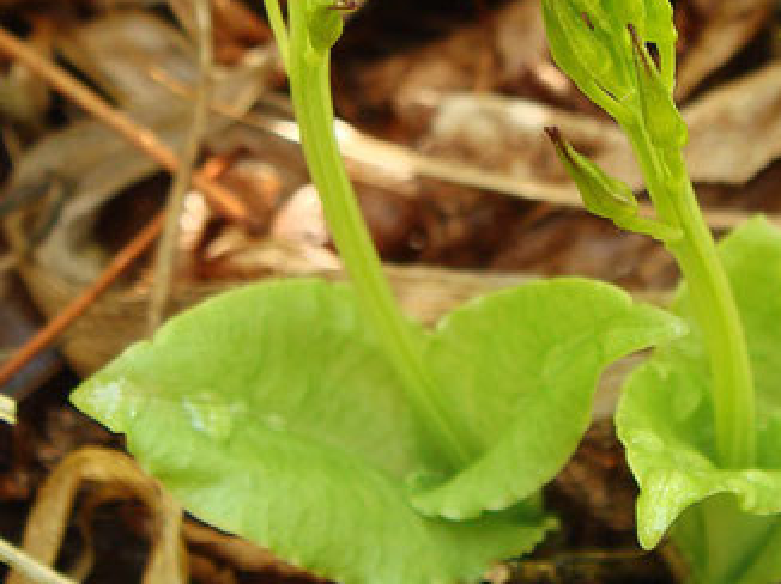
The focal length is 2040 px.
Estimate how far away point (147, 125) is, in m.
0.389
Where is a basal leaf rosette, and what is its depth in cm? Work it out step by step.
Pixel: (355, 432)
Opposite edges: (87, 412), (676, 331)
Size in the image = sqrt((676 - 87)**2 + (412 - 331)**2) = 595 px
True size ~ 8.5 cm
Distance from the camera = focal length * true size / size in the image = 2040 * 8.5 / 595 = 29.1 cm
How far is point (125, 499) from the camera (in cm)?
32.4
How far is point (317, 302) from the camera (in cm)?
30.2
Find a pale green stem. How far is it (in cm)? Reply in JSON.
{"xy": [355, 223], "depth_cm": 28.3}
